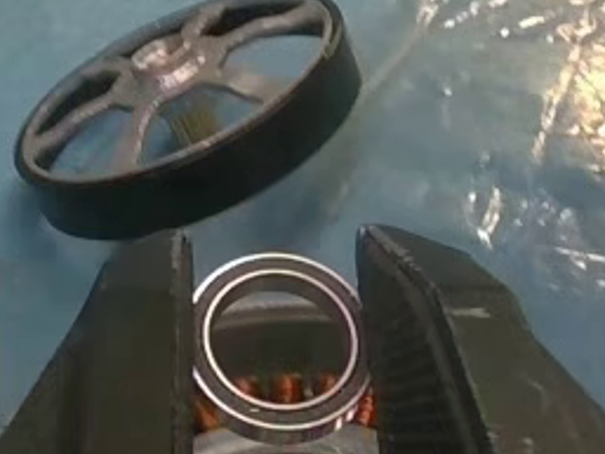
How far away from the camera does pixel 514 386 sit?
0.07 meters

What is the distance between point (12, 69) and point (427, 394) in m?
0.23

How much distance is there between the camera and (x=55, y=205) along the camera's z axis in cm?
19.8

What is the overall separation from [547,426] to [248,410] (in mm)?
59

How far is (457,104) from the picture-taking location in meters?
0.24

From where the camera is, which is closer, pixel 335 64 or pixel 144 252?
pixel 144 252

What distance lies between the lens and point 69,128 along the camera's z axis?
0.706ft

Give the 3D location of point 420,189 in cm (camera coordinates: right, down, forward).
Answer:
(2.7, -0.9, 21.9)

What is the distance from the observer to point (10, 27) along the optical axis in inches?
11.64

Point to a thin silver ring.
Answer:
(281, 349)

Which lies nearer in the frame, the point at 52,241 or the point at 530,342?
the point at 530,342

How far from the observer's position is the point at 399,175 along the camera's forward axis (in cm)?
22.4

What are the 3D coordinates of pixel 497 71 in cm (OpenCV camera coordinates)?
(5.2, -4.2, 25.6)

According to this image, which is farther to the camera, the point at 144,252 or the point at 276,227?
the point at 276,227

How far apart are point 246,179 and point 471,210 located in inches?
2.19

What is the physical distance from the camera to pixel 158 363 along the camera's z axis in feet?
0.24

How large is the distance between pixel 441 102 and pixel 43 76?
0.12m

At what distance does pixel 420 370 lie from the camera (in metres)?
0.08
